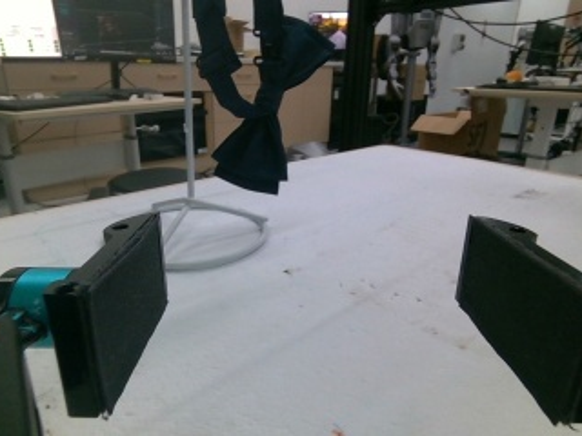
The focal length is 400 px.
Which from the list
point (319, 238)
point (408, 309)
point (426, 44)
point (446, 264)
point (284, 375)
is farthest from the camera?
point (426, 44)

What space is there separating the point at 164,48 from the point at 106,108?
645 mm

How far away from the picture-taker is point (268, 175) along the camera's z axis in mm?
275

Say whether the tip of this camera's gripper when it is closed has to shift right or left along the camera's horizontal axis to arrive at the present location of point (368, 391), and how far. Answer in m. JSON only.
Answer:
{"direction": "right", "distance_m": 0.031}

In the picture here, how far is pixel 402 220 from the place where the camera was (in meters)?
0.39

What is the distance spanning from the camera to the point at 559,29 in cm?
261.3

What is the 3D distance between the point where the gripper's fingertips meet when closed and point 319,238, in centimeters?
22.7

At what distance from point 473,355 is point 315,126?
3.69 m

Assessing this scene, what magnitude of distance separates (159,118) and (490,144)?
208.8cm

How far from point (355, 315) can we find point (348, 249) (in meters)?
0.09

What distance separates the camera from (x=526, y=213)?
417 mm

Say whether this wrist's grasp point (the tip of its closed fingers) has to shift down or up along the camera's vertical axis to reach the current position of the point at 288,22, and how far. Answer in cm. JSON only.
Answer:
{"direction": "up", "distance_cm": 13.7}

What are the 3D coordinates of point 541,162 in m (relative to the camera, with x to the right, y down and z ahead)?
(1.186, -0.264, 1.919)

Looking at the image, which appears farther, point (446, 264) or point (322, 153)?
point (322, 153)

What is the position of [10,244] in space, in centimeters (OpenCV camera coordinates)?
(-22.8, 2.1, 30.7)

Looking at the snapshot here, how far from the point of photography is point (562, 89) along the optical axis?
1.80 metres

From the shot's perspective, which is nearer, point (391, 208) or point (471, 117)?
point (391, 208)

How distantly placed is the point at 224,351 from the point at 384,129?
3503 millimetres

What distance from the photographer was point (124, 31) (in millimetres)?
1747

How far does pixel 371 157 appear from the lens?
2.171ft

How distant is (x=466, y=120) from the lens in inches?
89.65

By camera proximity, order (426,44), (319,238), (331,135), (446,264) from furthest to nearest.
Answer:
(331,135) > (426,44) > (319,238) > (446,264)

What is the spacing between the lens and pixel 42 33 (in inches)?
58.32

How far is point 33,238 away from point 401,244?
1.008ft

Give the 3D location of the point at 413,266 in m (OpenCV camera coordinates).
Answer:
(0.091, 0.036, 0.298)

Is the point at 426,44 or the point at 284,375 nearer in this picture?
the point at 284,375

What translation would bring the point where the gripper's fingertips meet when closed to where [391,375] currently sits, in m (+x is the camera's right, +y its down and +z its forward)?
(0.044, 0.068, 0.076)
